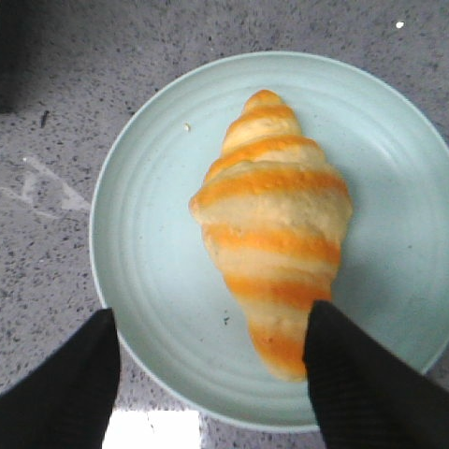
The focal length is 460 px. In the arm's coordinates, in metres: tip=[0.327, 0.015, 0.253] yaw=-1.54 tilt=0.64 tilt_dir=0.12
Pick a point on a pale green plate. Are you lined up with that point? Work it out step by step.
Pale green plate: at (403, 282)
Where the gripper would land if lowered vertically: (234, 341)
Error right in the image ≈ 0.096 m
Error up in the image ≈ 0.028 m
Image right, in the arm's axes = (cos(yaw), sin(yaw)) = (cos(-1.54), sin(-1.54)) = (0.031, -1.000)
Image up, in the arm's axes = (-sin(yaw), cos(yaw)) = (1.000, 0.031)
Move = error right · image right + error up · image up = 0.096 · (0.031, -1.000) + 0.028 · (1.000, 0.031) = (0.031, -0.095) m
Target = tip + move = (0.327, 0.015) + (0.031, -0.095) = (0.358, -0.080) m
Length of the move = √(0.031² + (-0.095)²) = 0.100 m
Lined up (within 0.02 m)? 0.100 ≥ 0.02, so no
